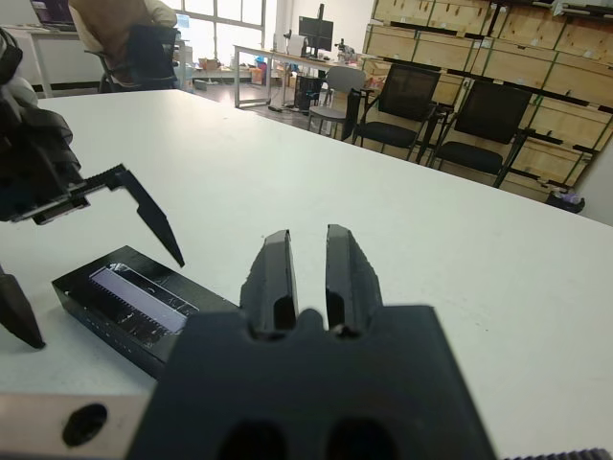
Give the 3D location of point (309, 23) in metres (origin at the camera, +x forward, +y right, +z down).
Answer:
(3.306, -0.080, -2.600)

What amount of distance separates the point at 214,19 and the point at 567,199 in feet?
14.295

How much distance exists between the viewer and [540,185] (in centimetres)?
212.7

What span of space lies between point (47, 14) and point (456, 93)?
10.656ft

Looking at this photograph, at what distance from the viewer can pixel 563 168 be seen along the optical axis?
2025 mm

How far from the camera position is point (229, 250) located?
27.4 centimetres

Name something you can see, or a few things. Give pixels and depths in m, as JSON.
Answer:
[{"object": "seated person", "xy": [124, 38], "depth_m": 1.581}]

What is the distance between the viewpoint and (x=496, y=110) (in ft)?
6.536

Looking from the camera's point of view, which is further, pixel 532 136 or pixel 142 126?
pixel 532 136

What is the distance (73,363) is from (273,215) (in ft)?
0.757

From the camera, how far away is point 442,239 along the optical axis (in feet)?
1.197

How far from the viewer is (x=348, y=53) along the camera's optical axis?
10.721ft

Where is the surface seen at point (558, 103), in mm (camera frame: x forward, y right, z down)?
(1921, 1673, -986)

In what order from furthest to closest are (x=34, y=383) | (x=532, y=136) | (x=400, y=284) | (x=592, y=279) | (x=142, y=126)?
(x=532, y=136), (x=142, y=126), (x=592, y=279), (x=400, y=284), (x=34, y=383)

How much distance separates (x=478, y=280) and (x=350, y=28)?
4.135 meters

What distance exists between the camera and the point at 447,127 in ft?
7.148

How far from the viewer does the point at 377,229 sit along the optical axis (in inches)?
14.10

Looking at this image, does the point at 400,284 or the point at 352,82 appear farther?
the point at 352,82
